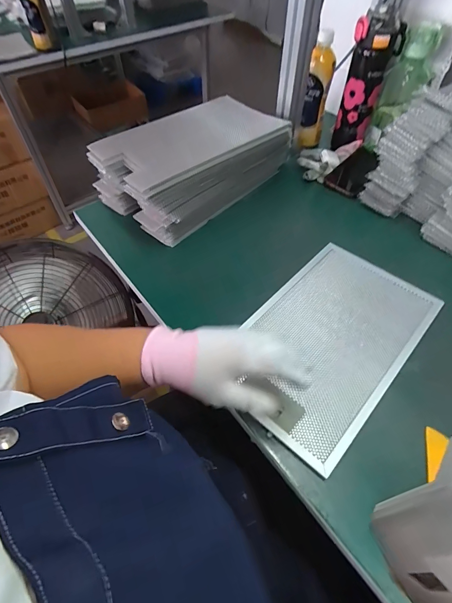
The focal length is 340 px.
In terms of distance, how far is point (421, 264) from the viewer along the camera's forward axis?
2.021ft

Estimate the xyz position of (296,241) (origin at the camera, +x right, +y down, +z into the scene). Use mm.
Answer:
(150, -127, 720)

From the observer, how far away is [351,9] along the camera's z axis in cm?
89.8

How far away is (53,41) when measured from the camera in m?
1.21

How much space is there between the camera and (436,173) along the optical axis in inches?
22.53

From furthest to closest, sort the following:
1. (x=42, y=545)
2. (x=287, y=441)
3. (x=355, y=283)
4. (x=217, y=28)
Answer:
(x=217, y=28) > (x=355, y=283) > (x=287, y=441) > (x=42, y=545)

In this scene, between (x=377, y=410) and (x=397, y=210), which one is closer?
(x=377, y=410)

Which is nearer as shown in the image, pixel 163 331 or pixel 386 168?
pixel 163 331

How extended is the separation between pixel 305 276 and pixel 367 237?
0.676ft

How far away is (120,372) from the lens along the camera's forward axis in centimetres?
32.8

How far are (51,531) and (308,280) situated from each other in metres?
0.48

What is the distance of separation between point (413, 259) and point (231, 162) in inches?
14.92

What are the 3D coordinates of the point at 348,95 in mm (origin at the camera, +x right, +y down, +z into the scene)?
(263, -439, 737)

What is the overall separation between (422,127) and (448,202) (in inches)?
4.86

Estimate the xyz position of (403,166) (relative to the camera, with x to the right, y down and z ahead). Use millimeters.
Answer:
(298, -226, 576)

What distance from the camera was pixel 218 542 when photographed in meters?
0.23

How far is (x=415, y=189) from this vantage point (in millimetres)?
629

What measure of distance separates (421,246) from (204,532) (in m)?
0.61

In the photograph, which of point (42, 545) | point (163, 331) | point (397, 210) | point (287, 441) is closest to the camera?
point (42, 545)

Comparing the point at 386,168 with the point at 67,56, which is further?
the point at 67,56

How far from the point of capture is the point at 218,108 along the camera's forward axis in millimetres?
741

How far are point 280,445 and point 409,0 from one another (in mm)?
897

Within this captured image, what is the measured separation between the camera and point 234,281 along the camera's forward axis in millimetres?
696
